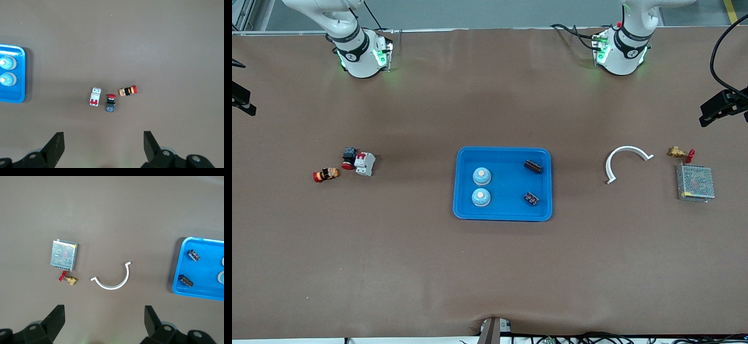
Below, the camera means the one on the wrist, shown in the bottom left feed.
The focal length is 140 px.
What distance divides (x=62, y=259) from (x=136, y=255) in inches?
13.28

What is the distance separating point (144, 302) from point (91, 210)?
49.9cm

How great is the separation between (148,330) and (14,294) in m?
0.769

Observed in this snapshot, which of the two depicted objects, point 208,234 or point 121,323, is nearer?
point 208,234

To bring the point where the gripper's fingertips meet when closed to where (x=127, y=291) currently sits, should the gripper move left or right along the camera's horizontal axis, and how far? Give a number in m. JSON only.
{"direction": "right", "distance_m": 0.078}

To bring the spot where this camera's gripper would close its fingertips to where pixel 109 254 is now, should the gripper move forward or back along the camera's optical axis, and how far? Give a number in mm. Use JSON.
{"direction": "forward", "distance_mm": 460}

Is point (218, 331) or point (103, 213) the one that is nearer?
point (103, 213)

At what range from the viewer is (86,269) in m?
0.641

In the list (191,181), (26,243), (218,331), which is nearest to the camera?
(191,181)

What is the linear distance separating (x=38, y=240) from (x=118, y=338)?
626 mm

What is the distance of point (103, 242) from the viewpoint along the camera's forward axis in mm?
615

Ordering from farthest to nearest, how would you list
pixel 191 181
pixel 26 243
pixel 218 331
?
pixel 218 331, pixel 26 243, pixel 191 181

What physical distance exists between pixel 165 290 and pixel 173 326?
0.197 metres

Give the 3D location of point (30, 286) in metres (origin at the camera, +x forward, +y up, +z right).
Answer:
(0.667, -0.126, -0.411)

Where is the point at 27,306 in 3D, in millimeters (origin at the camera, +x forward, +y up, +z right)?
(687, -231, -438)

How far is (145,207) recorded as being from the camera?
1.912 ft

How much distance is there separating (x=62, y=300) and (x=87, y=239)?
0.330m

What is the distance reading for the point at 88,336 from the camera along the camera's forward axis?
2.317ft

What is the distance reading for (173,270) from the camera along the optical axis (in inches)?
24.73

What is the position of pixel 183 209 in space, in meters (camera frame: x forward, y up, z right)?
(0.579, 0.222, 0.302)

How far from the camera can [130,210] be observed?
1.924ft

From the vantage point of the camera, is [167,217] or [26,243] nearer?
[167,217]

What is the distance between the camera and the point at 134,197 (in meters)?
0.577

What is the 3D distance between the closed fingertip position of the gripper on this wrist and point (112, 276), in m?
0.478

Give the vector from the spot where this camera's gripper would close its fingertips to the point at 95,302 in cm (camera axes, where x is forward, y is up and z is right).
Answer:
(50.6, -14.1, -7.7)

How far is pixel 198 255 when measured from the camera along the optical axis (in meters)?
0.610

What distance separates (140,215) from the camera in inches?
23.18
